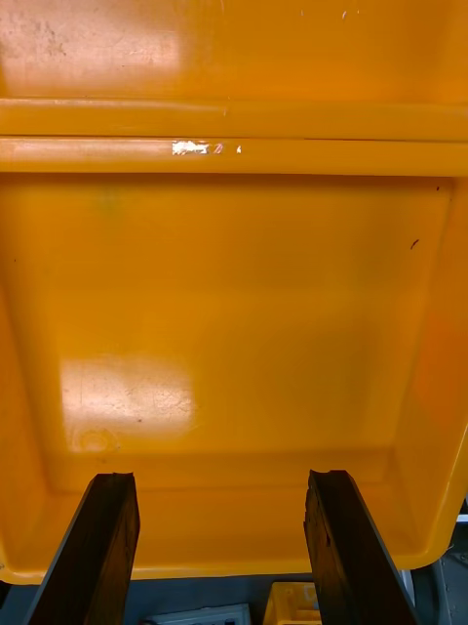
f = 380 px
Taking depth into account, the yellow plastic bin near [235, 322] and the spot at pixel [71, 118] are 0.163 m apart.
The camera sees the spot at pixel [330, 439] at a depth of 0.322 m.
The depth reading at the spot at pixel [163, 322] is 0.273 m.
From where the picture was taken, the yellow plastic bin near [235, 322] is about 0.276 m away.
